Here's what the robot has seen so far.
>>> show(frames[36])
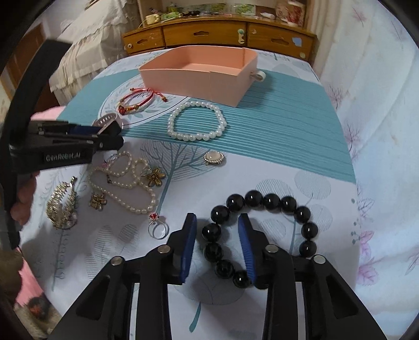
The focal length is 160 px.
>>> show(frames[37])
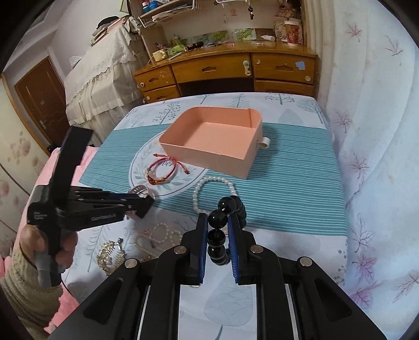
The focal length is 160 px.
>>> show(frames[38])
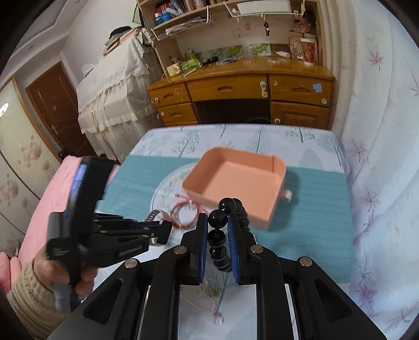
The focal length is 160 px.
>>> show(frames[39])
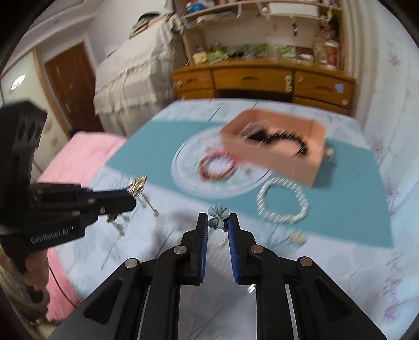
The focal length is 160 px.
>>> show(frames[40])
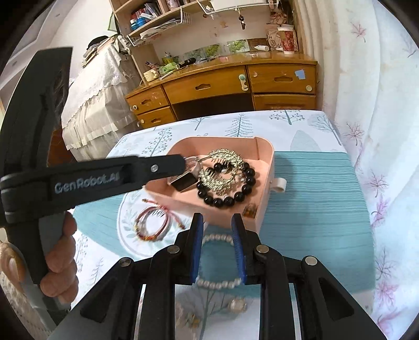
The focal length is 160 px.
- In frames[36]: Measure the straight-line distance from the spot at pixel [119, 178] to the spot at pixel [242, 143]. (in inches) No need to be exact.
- 6 in
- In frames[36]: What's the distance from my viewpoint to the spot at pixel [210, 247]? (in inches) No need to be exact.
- 4 in
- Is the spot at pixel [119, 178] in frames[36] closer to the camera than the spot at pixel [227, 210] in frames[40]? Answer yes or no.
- yes
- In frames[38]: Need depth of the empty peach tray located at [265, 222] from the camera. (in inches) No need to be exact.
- 9 in
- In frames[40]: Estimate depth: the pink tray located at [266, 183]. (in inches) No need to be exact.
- 7 in
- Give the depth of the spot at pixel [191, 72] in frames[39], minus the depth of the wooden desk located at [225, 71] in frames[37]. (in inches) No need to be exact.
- 6 in
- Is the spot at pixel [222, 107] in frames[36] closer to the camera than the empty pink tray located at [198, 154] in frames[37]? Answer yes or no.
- yes
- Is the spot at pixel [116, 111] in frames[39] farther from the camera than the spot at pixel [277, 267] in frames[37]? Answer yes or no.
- yes
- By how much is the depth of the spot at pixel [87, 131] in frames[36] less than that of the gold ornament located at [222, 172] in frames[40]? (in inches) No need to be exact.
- 4 in
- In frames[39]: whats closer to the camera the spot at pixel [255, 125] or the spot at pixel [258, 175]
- the spot at pixel [258, 175]
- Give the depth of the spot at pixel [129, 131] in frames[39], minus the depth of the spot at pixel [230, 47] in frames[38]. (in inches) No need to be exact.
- 22 in
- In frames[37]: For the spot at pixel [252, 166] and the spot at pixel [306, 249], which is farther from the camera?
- the spot at pixel [252, 166]
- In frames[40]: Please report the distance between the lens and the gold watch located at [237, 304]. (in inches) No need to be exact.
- 5 in
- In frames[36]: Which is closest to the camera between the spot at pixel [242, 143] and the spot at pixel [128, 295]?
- the spot at pixel [128, 295]
